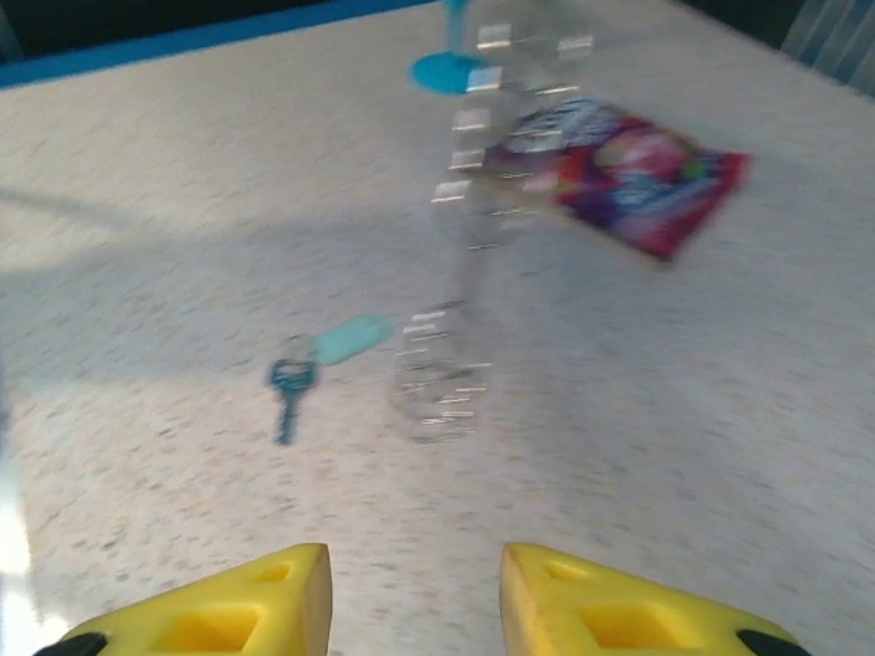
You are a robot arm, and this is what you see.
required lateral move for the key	left
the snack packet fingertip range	359 millimetres
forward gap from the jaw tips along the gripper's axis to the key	197 millimetres
